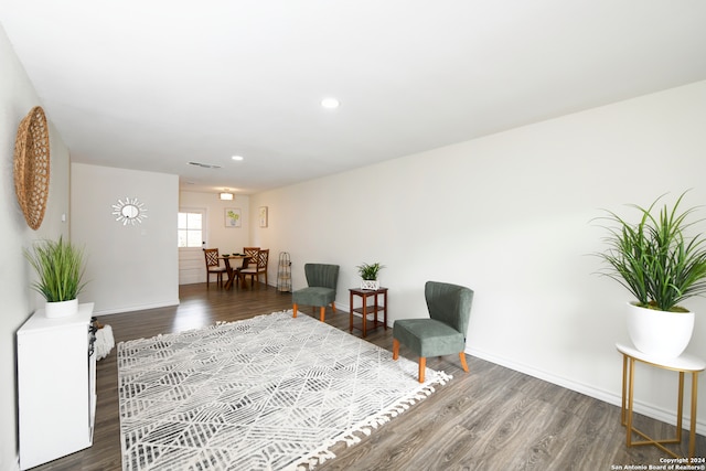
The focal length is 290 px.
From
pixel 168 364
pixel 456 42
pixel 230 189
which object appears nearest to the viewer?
pixel 456 42

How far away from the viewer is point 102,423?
208 cm

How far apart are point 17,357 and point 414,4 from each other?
2.91 m

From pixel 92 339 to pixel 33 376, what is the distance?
13.2 inches

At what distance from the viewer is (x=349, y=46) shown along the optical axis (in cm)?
163

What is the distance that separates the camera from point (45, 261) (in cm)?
192

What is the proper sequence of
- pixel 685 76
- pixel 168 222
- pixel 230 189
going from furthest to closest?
1. pixel 230 189
2. pixel 168 222
3. pixel 685 76

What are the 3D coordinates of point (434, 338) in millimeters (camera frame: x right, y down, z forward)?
(763, 965, 2688)

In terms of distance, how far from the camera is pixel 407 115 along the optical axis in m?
2.60

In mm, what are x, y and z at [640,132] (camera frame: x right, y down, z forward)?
(2256, -805, 2242)

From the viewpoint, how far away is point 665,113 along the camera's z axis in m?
2.14

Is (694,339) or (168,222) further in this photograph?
(168,222)

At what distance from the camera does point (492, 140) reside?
3098mm

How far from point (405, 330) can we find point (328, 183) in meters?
3.32

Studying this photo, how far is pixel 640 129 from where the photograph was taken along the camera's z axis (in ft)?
7.36

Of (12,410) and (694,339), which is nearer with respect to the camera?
(12,410)

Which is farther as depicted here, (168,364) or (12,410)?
(168,364)

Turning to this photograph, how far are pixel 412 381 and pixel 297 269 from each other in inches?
162

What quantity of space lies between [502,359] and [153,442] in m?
3.12

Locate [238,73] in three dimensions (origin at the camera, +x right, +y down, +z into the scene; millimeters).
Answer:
(-764, -1085, 1910)

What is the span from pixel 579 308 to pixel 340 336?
2.61 meters

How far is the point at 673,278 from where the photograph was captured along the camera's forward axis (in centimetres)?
181

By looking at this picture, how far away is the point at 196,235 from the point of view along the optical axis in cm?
785
